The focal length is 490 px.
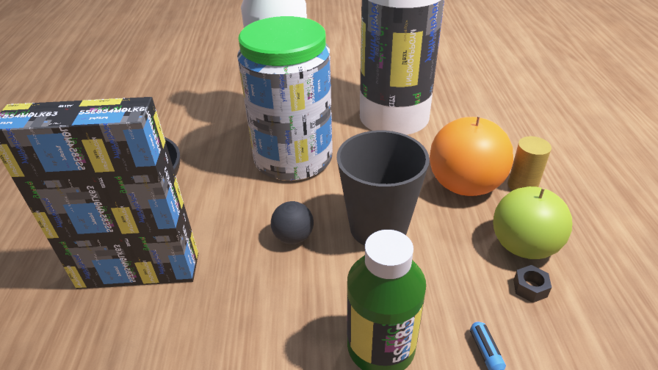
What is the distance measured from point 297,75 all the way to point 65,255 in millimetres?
248

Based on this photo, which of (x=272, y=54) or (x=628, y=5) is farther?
(x=628, y=5)

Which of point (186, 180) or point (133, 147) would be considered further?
point (186, 180)

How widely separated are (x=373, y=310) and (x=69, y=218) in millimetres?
240

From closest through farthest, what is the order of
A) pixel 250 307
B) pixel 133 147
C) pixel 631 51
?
pixel 133 147
pixel 250 307
pixel 631 51

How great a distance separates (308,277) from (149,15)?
685mm

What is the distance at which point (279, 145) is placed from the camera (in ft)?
1.624

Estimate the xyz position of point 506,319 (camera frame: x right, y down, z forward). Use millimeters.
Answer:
(142, 108, 394)

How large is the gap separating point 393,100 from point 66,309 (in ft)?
1.266

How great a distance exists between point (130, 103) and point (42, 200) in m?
0.101

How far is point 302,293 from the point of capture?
0.418 m

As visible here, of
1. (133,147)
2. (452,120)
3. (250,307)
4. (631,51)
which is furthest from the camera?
(631,51)

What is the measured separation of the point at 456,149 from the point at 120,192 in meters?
0.294

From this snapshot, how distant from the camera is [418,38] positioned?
0.514 meters

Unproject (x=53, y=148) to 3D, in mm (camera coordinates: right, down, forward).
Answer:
(-186, -25, 331)

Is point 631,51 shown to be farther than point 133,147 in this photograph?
Yes

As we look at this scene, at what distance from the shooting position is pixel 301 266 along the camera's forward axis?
1.447 feet

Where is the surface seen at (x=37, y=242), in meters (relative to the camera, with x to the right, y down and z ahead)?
(-0.280, 0.055, 0.472)

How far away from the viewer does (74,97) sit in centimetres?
68.1

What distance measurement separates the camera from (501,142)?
46.3 centimetres

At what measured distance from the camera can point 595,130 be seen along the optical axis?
58.9 cm

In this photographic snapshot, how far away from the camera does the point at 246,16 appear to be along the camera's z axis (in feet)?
1.674

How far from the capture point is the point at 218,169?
0.550 m
